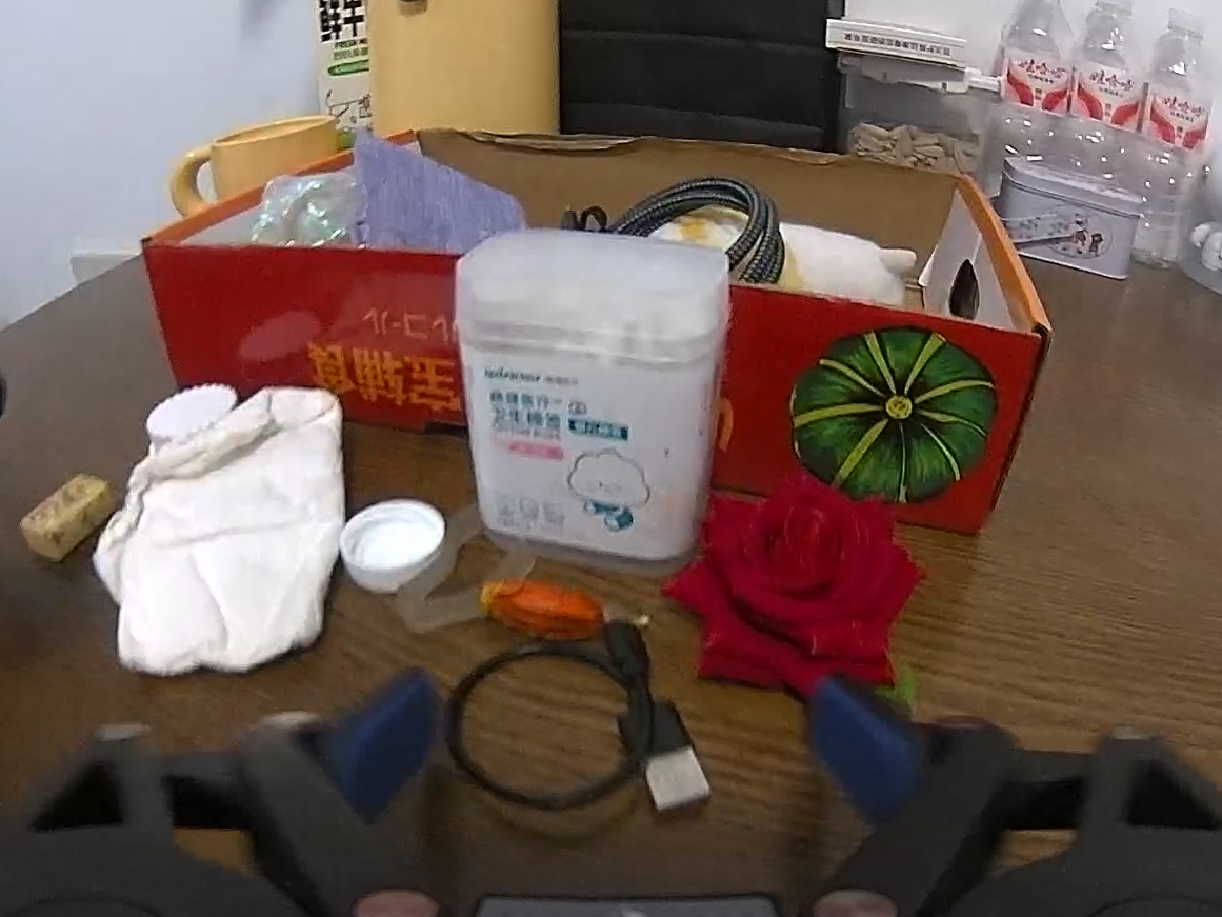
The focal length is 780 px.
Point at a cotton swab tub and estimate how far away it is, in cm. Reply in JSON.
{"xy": [592, 389], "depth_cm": 18.2}
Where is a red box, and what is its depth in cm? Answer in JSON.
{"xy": [902, 410], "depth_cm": 21.0}
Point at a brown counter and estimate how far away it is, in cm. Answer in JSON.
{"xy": [1207, 580], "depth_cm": 21.1}
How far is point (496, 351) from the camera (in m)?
0.18
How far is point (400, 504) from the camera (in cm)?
22.1
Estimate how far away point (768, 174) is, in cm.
39.1
